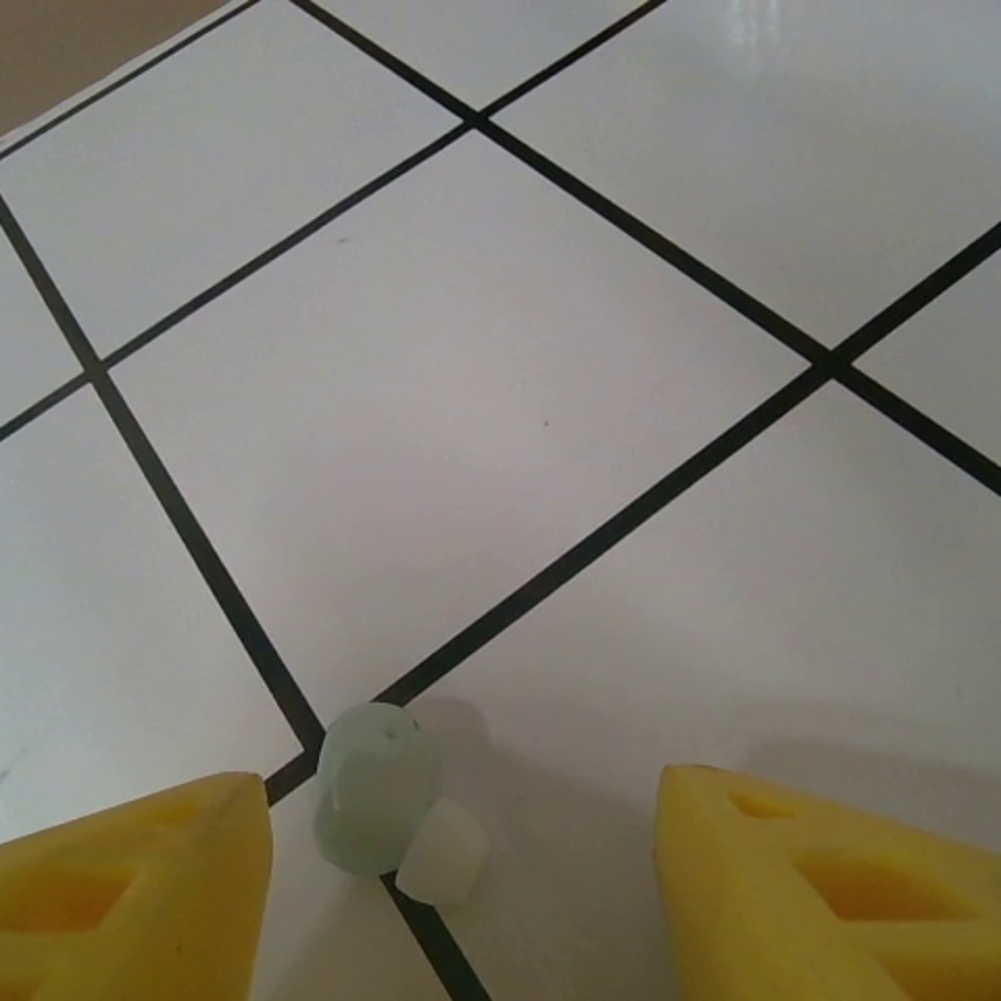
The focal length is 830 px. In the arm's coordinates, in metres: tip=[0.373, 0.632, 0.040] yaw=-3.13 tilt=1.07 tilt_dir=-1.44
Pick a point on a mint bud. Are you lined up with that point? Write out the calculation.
Mint bud: at (376, 785)
Where the gripper would land, going straight down: (490, 846)
Offset right in the image ~ -0.014 m
Offset up in the image ~ 0.008 m
Image right, in the arm's axes = (cos(yaw), sin(yaw)) = (cos(-3.13), sin(-3.13)) = (-1.000, -0.012)
Image up, in the arm's axes = (-sin(yaw), cos(yaw)) = (0.012, -1.000)
Move = offset right * image right + offset up * image up = -0.014 * (-1.000, -0.012) + 0.008 * (0.012, -1.000) = (0.014, -0.008) m
Goal = tip + move = (0.373, 0.632) + (0.014, -0.008) = (0.387, 0.624) m
Distance to move = sqrt(0.014**2 + (-0.008)**2) = 0.016 m
Lined up (within 0.02 m)? 0.016 < 0.02, so yes
